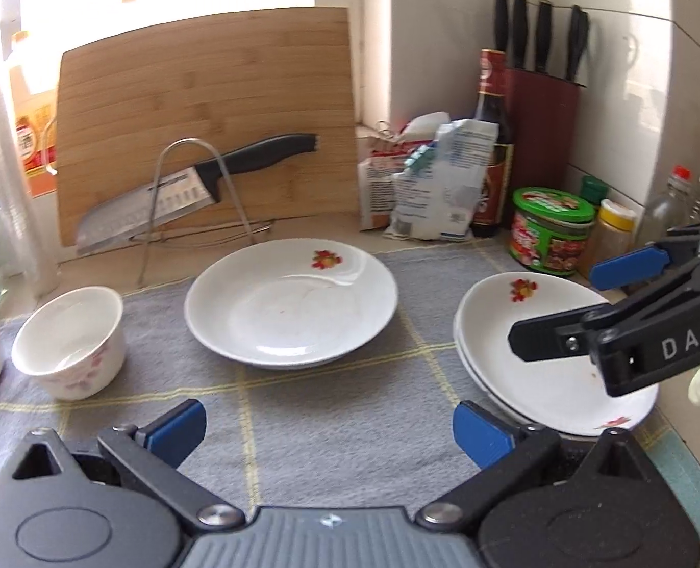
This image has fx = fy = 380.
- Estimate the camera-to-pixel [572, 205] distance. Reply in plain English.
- Its depth is about 0.394 metres.
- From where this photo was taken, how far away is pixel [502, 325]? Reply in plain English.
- 0.319 metres, roughly.
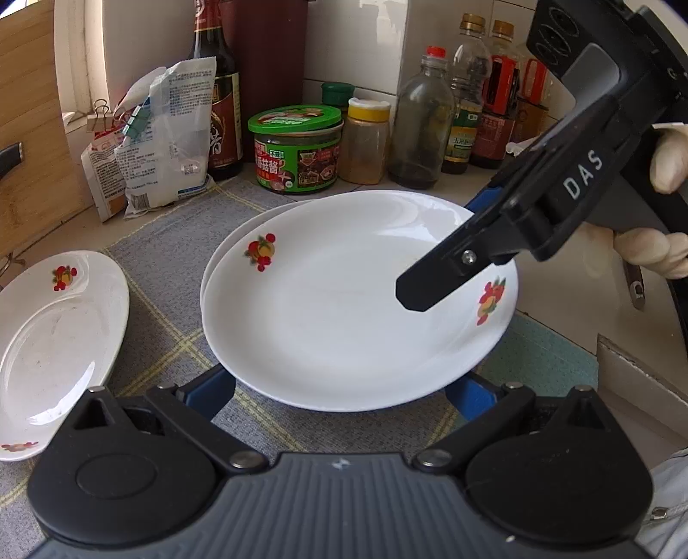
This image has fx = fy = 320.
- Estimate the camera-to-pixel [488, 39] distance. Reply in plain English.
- Its depth is about 0.336 metres.
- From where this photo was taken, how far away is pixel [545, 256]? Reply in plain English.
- 0.074 metres, roughly.
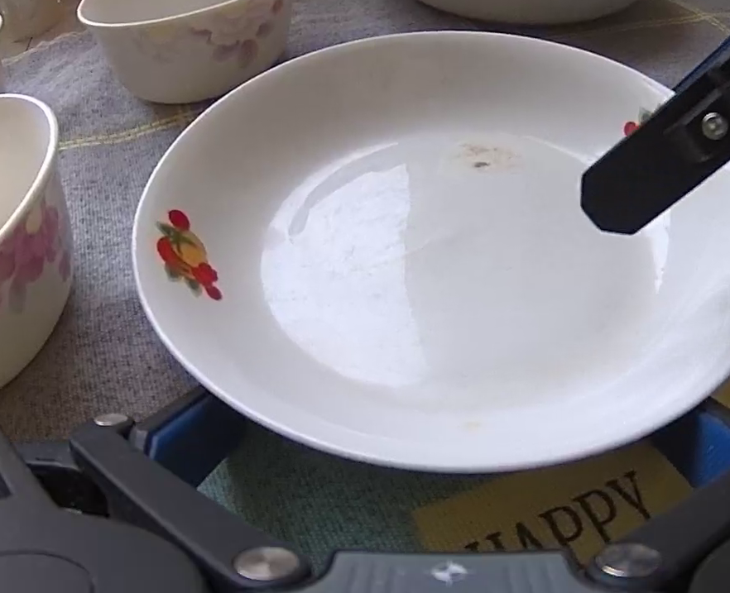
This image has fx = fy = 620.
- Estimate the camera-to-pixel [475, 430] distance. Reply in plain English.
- Its depth is about 0.132 metres.
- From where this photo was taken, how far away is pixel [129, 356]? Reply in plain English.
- 0.172 metres, roughly.
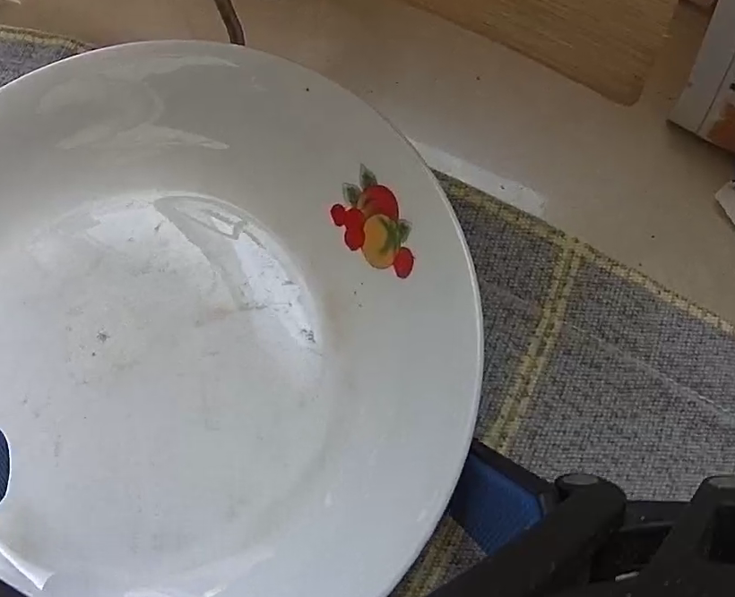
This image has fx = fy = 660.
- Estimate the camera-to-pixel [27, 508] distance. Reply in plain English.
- Its depth is about 0.154 metres.
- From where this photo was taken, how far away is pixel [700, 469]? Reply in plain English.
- 0.159 metres, roughly.
